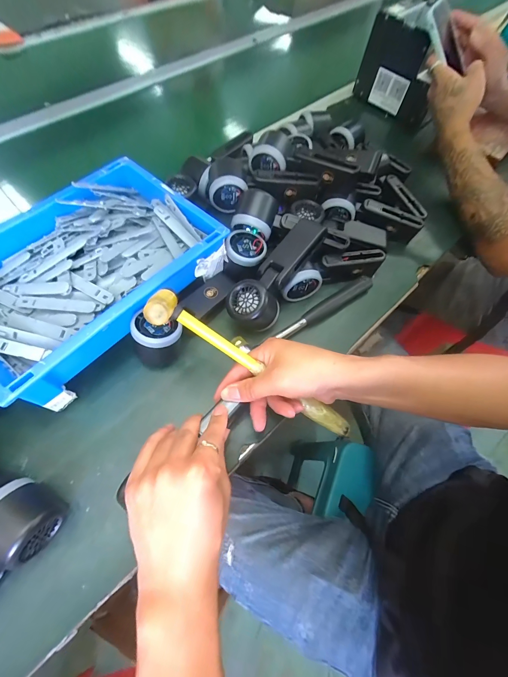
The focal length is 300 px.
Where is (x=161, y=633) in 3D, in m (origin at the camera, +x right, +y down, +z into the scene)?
(-0.062, 0.200, 0.203)

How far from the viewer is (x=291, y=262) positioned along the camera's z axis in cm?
38.0

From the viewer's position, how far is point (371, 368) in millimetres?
303

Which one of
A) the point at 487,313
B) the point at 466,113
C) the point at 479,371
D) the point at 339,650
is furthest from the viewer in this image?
the point at 487,313

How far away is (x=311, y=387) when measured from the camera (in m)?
0.301

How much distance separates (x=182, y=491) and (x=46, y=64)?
1.141m

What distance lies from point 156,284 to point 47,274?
0.442ft

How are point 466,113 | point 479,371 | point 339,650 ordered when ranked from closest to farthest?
point 479,371, point 339,650, point 466,113

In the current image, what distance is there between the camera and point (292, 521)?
0.481 meters

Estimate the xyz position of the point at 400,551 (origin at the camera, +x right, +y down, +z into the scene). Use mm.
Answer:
(192, 281, 394)

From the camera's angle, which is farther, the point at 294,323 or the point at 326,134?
the point at 326,134

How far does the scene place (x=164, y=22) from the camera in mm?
1057

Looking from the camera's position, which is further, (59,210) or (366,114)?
(366,114)

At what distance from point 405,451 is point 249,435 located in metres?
0.312

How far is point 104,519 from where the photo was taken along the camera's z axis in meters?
0.315

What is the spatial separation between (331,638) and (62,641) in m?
0.322

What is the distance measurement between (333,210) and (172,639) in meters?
0.520

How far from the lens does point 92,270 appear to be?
36.8 centimetres

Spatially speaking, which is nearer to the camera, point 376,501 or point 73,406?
point 73,406

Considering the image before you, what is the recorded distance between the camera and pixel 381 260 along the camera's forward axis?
1.471 ft

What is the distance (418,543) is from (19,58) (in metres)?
1.337

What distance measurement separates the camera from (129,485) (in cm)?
25.2

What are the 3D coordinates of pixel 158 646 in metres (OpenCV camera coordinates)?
(-0.063, 0.206, 0.200)
